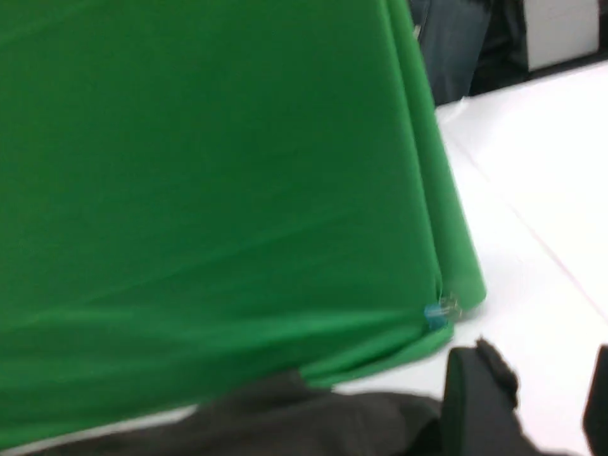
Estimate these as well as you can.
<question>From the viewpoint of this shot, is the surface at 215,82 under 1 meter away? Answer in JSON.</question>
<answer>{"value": true}</answer>
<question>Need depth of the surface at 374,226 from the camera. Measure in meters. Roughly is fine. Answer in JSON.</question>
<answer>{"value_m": 0.58}</answer>
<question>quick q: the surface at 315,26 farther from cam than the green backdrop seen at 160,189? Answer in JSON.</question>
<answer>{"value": false}</answer>
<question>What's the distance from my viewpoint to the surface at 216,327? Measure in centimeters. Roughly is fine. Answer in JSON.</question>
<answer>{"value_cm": 64}</answer>
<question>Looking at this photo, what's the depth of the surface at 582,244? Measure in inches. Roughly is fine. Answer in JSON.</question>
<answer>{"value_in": 29}</answer>
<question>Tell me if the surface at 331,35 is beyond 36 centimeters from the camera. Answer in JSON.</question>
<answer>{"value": true}</answer>
